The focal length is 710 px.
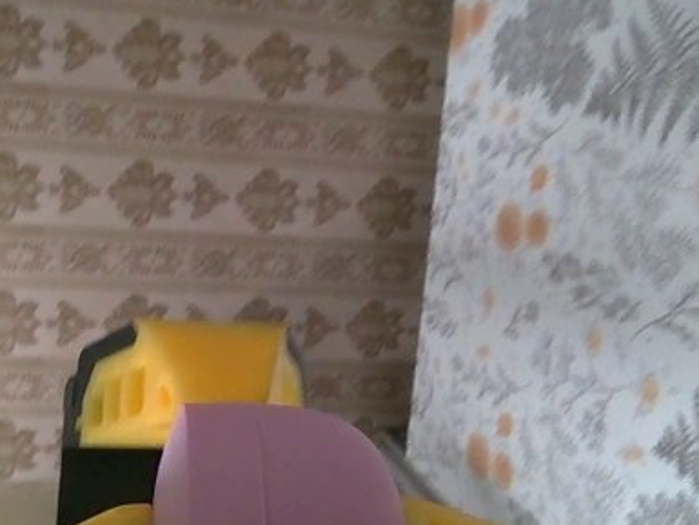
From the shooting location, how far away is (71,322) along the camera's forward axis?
721 mm

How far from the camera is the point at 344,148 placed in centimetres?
78.4

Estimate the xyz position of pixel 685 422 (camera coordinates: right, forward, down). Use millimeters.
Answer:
(191, 429, 92)

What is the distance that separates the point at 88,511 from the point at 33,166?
0.584 metres

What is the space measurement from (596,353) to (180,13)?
1.647ft

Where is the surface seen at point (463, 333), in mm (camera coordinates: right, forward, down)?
(104, 678, 66)

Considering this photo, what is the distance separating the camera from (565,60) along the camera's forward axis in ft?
1.792

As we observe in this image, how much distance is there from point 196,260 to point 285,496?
27.61 inches

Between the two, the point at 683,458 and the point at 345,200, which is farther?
the point at 345,200

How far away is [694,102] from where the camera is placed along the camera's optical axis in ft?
1.417

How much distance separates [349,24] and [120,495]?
661 millimetres

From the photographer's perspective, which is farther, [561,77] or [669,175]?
[561,77]

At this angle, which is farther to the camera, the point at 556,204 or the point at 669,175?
the point at 556,204

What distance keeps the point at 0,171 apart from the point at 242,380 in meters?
0.638

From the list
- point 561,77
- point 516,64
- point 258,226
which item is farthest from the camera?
point 258,226

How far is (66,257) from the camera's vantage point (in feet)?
2.324

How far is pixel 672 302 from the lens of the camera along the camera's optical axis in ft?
1.451

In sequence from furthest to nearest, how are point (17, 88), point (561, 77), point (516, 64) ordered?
point (17, 88) > point (516, 64) > point (561, 77)

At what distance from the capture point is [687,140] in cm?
43.5

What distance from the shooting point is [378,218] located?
2.664ft

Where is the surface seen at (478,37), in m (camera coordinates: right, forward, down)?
(0.116, 0.667, -0.206)

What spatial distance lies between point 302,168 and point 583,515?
43.8 centimetres

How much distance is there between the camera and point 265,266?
2.558 ft
